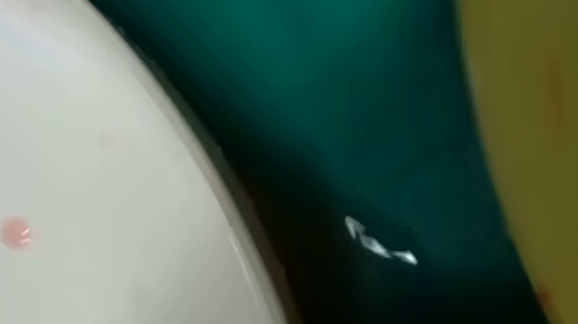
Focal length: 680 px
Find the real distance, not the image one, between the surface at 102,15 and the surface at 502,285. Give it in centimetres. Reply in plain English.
Straight-line distance, the surface at 102,15 to the surface at 502,285: 7.0 centimetres.
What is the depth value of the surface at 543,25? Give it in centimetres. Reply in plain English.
Relative to the camera, the surface at 543,25 sits at a depth of 8.0 centimetres.
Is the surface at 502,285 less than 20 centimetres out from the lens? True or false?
true
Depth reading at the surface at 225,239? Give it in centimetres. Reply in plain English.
Along the camera's viewing axis, the surface at 225,239 is 9.7 centimetres out.
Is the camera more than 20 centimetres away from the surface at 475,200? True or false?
false
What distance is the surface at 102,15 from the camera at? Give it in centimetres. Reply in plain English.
From the viewpoint of this photo, the surface at 102,15 is 10.4 centimetres away.
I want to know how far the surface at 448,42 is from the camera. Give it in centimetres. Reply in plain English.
The surface at 448,42 has a depth from the camera of 8.7 centimetres.
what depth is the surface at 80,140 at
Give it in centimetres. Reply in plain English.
From the lens, the surface at 80,140 is about 10.5 centimetres away.
